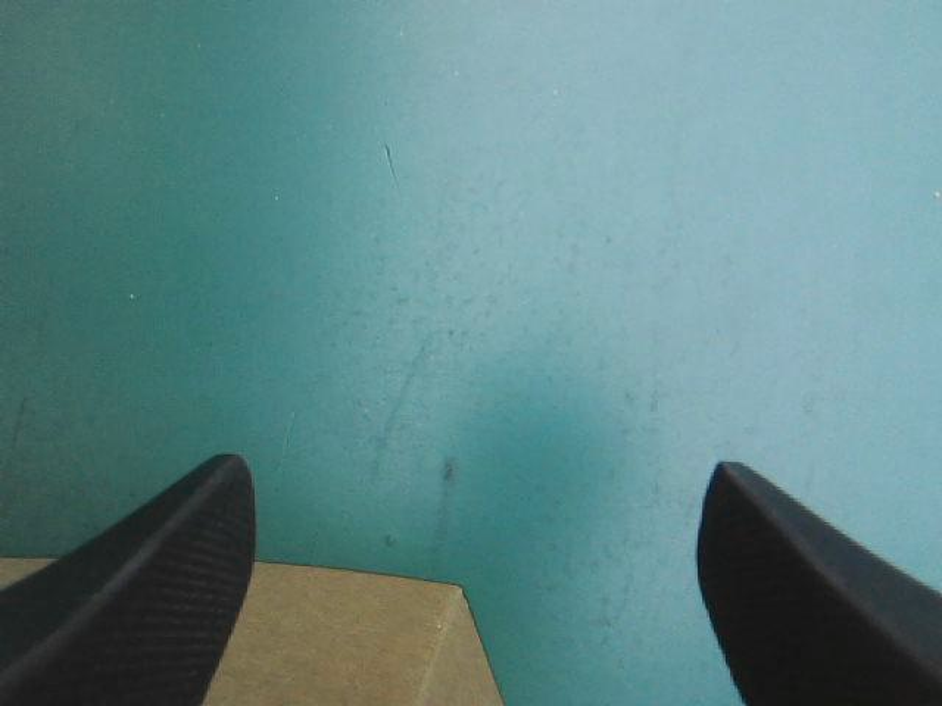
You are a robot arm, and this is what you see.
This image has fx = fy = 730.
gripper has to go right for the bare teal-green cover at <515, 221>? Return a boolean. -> true
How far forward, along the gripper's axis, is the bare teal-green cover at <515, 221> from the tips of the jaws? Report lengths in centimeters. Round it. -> 21 centimeters.
